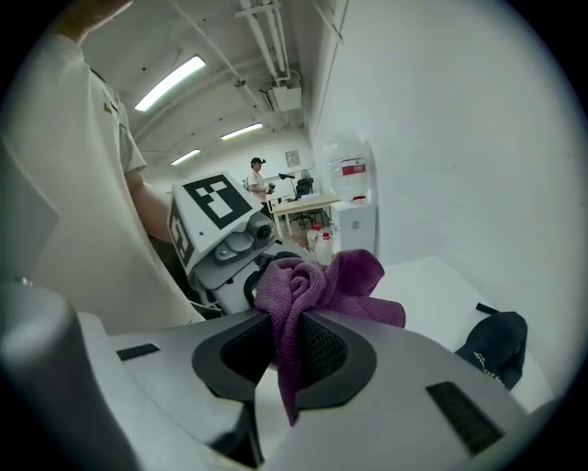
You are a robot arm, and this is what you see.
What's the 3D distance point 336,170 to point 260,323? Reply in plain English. Straight line: 1.015 m.
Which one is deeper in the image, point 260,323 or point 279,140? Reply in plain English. That's point 279,140.
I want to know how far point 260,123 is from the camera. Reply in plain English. Roughly 2.821 m from the viewpoint.
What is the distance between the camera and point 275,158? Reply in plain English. 4.199 m from the camera.
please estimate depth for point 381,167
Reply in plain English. Depth: 0.714 m.
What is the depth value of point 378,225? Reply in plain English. It's about 0.905 m away.
